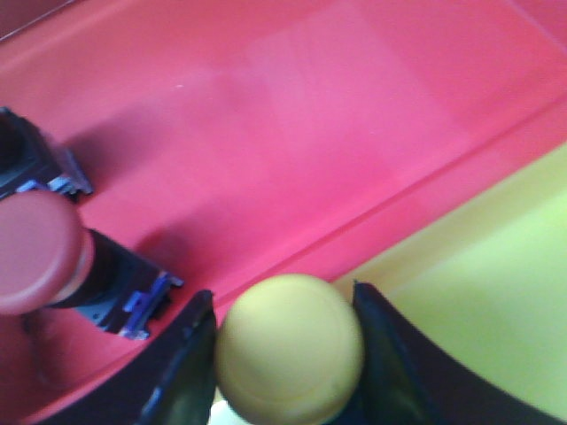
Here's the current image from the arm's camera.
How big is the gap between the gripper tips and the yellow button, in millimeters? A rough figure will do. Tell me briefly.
Around 21 mm, I'd say.

